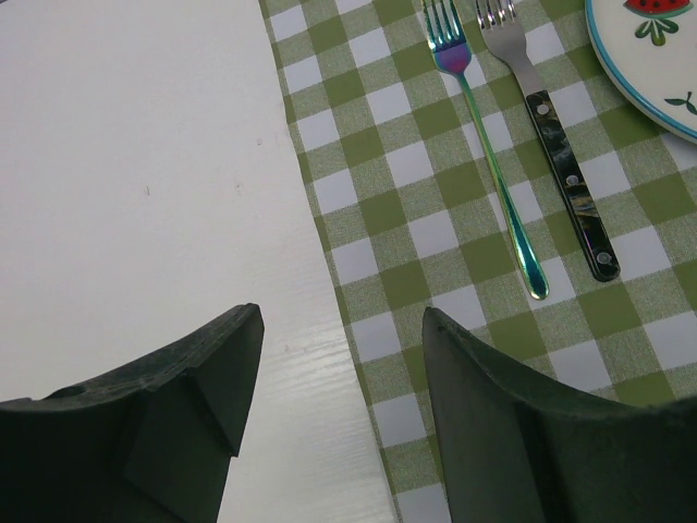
<question>Determine whether the silver fork at x=502, y=32 is within 30 cm of the end-effector fingertips.</question>
<answer>Yep</answer>
<question>How much further along its pointing direction must the tool tip go to reach the level of the iridescent fork at x=449, y=46 in centimetres?</question>
<answer>Roughly 20.6 cm</answer>
<question>Relative to the gripper, is the iridescent fork at x=449, y=46 on the left?</question>
<answer>Nope</answer>
